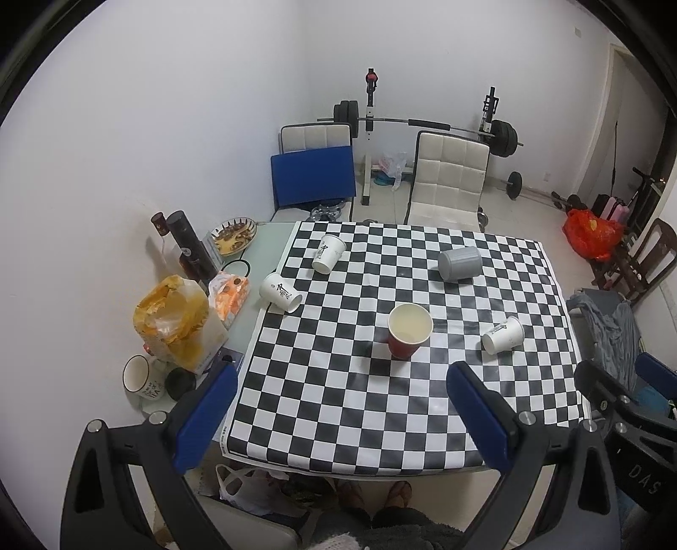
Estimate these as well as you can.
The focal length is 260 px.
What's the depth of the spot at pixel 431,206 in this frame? Around 137 cm.
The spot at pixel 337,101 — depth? It's 186 cm away.
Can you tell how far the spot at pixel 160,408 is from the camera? It's about 47 cm away.
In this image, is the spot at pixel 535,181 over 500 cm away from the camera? No
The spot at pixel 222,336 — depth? That's 57 cm.
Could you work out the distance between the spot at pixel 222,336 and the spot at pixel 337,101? It comes to 218 cm.
